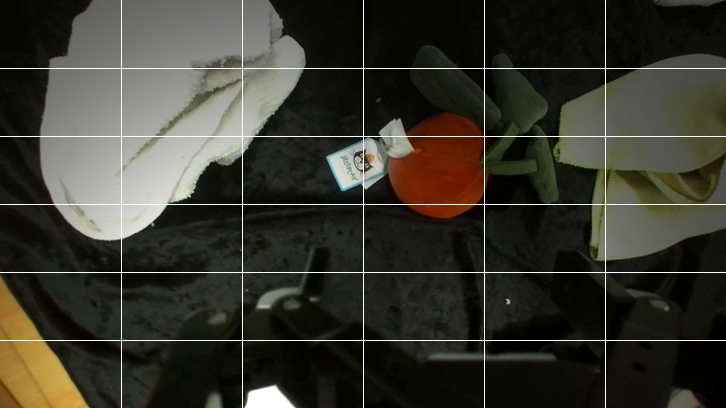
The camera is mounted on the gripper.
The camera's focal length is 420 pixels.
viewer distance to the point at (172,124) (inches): 11.3
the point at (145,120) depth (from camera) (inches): 11.0
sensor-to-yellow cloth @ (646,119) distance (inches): 13.2
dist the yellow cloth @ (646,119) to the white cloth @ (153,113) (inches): 14.7
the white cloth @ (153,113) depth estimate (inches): 10.9
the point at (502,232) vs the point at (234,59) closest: point at (234,59)
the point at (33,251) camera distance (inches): 12.8
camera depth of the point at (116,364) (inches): 13.2
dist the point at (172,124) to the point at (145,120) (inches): 0.6
